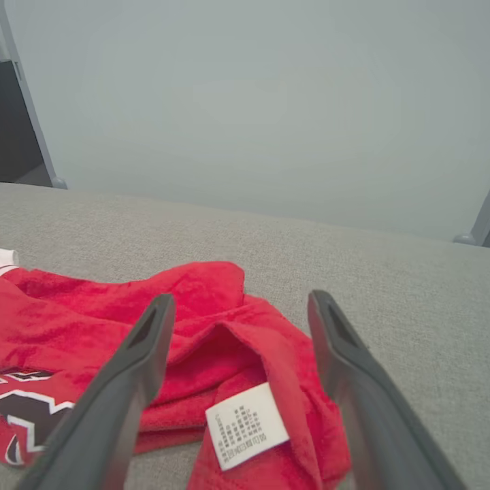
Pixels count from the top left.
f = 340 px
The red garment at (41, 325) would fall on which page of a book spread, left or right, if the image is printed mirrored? Right.
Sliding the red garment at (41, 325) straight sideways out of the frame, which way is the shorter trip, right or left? Left.
